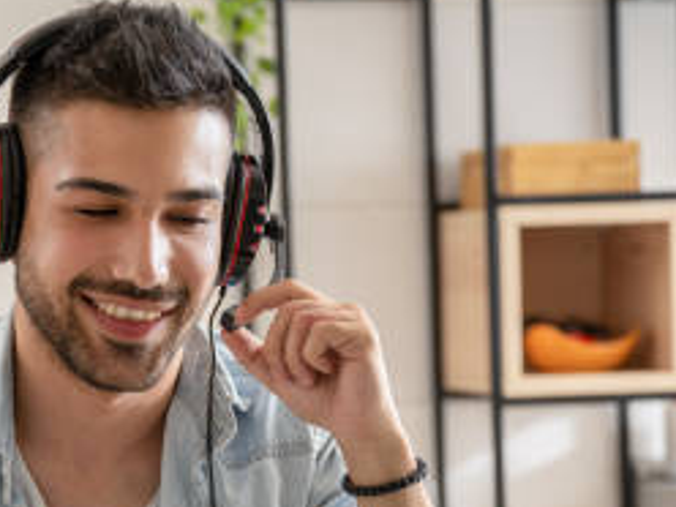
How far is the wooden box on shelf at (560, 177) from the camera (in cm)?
276.8
